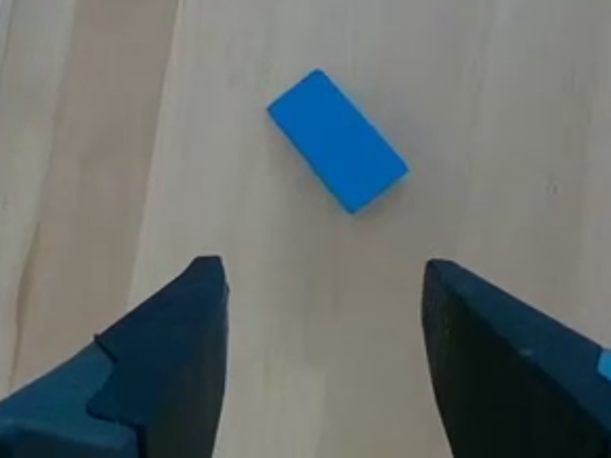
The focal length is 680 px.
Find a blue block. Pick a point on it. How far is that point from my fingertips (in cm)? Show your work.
Where the fingertips would meet: pixel (327, 293), depth ≈ 11.0 cm
Blue block: pixel (357, 167), depth ≈ 29.1 cm
Forward = object depth − fingertip depth = 29.1 − 11.0 = 18.1 cm
Right of the fingertips ≈ 3.0 cm
Down from the fingertips ≈ -2.2 cm
Total distance = √(forward² + right² + down²) = √(18.1² + 3.0² + (-2.2)²) = 18.5 cm
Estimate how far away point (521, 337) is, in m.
0.077
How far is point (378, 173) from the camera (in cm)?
28.6
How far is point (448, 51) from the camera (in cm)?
30.8
